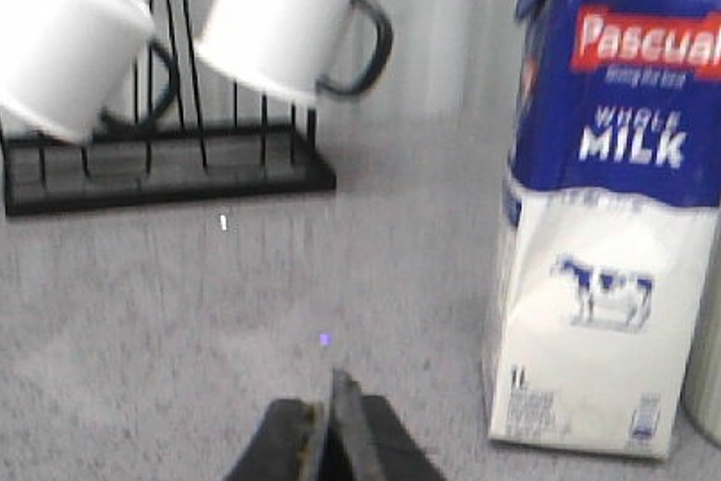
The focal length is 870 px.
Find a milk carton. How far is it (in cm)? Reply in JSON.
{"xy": [641, 6], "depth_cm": 29.8}
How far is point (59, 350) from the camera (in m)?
0.43
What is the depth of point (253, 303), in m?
0.48
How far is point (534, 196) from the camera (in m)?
0.33
